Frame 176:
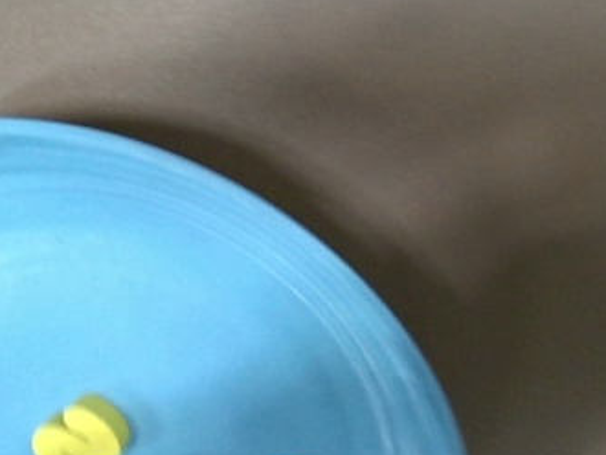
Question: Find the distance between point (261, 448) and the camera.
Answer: 180 mm.

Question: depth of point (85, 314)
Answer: 177 mm.

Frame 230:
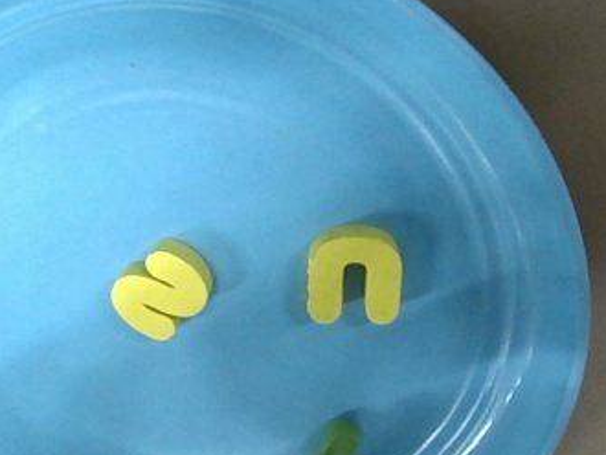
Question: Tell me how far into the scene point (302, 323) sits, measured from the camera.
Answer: 183 mm.

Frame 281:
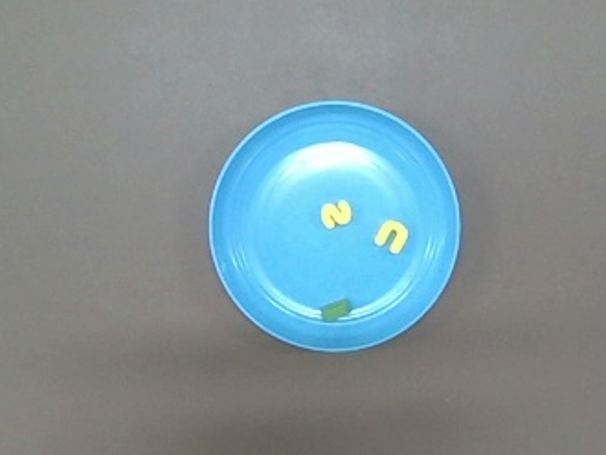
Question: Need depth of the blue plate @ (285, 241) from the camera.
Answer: 580 mm.

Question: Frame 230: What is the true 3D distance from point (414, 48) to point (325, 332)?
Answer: 77 mm.

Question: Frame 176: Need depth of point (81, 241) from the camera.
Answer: 170 mm.

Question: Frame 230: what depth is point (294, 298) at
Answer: 181 mm.

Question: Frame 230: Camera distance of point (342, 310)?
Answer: 181 mm.

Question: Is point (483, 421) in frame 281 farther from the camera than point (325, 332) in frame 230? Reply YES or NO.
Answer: YES.

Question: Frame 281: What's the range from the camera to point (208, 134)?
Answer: 582 mm.

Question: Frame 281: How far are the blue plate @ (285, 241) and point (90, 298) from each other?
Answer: 170 mm.

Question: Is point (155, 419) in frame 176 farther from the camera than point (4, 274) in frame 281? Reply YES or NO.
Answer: NO.

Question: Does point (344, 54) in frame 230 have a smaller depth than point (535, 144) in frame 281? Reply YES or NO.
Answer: YES.

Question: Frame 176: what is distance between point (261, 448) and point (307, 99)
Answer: 88 mm.

